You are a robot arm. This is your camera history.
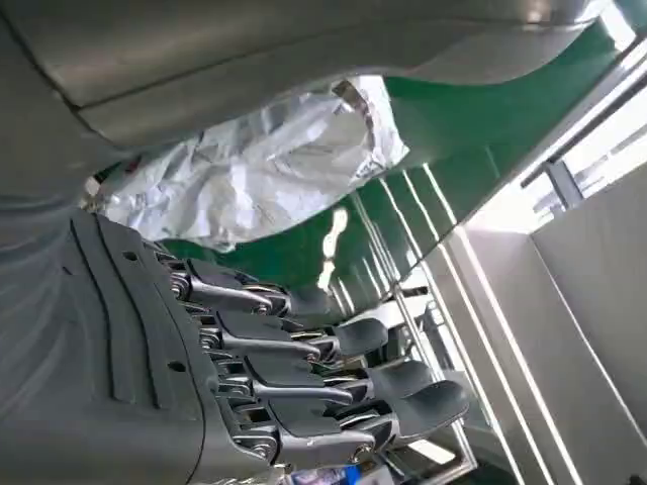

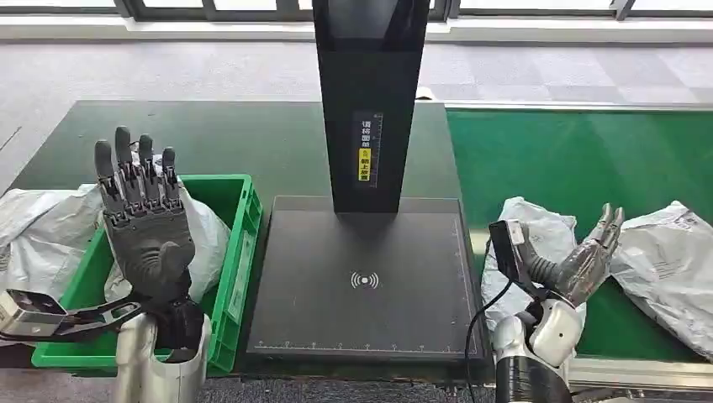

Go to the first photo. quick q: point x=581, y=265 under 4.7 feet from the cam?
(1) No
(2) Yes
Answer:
1
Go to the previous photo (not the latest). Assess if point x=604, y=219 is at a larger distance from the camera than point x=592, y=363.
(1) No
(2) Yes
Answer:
1
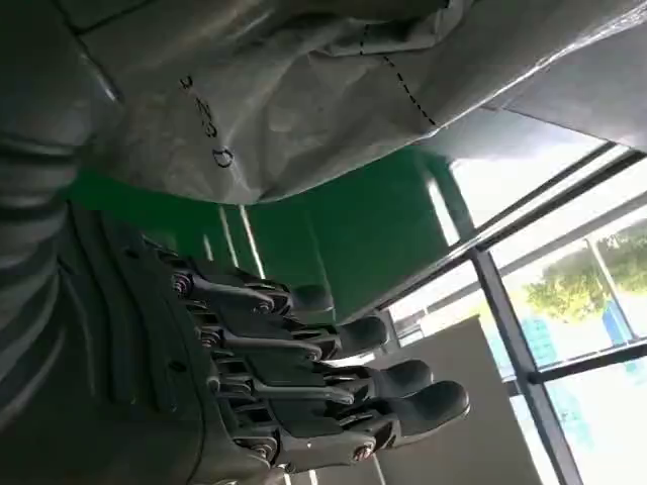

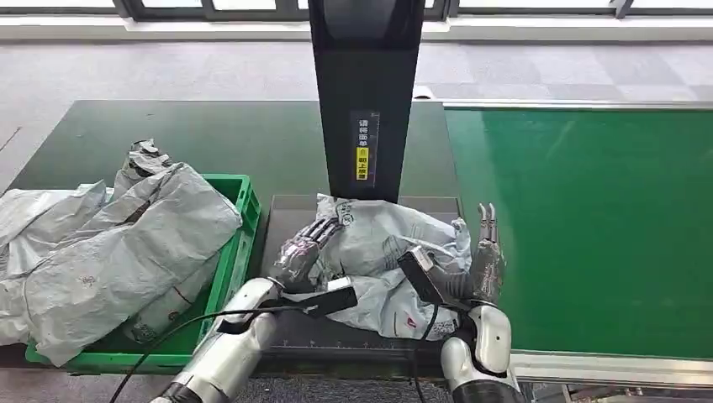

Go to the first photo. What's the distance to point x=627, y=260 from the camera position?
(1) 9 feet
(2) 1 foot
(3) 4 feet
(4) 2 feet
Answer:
1
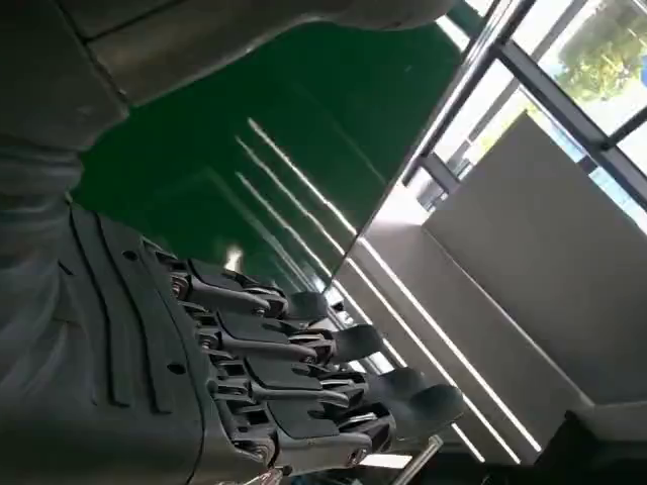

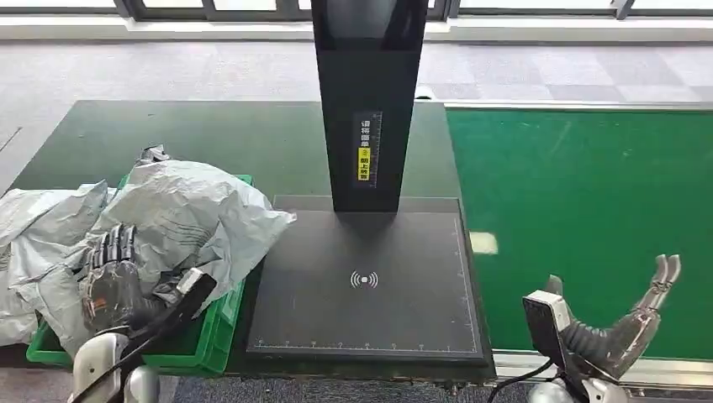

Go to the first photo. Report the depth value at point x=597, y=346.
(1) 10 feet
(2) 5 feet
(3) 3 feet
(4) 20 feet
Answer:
1
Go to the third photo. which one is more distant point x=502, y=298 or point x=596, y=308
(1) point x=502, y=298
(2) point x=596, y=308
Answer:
1
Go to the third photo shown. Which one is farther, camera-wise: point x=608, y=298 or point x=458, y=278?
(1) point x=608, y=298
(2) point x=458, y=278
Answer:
2
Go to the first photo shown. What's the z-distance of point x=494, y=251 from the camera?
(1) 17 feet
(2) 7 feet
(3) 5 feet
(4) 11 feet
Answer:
4
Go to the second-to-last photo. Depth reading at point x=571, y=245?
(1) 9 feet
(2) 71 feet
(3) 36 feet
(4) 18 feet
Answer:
1
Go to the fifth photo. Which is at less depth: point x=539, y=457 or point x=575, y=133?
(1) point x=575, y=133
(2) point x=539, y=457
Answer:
1
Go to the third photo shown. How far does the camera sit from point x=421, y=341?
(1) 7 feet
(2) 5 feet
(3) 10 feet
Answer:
3
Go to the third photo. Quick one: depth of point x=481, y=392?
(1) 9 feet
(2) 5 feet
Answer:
1
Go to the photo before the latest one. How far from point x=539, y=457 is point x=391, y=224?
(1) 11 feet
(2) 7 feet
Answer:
2
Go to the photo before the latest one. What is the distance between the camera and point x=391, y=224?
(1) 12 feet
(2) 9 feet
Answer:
1
